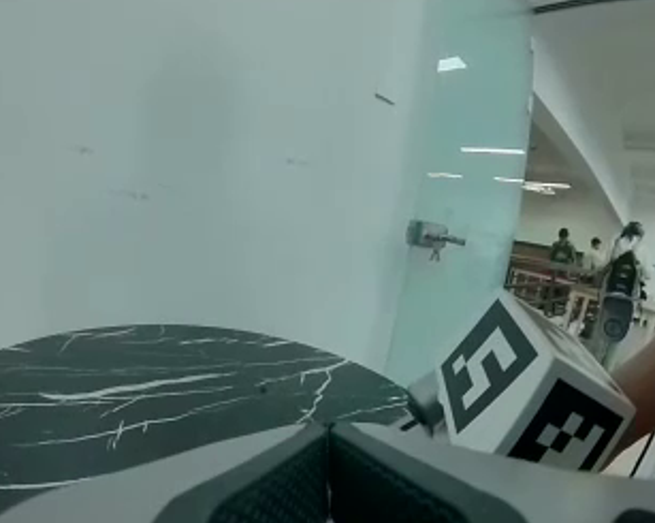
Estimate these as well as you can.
> For this image, determine the depth of pixel x=82, y=312. (in inches)
around 22.6 inches
> For this image, determine the depth of pixel x=131, y=52. (in inches)
around 21.8 inches
> For this image, determine the depth of pixel x=154, y=178. (in inches)
around 25.1 inches
> For this image, determine the depth of pixel x=370, y=346. (in inches)
around 43.2 inches
> For this image, determine the depth of pixel x=338, y=374. (in inches)
around 23.6 inches
> For this image, determine the depth of pixel x=502, y=33. (in inches)
around 51.6 inches
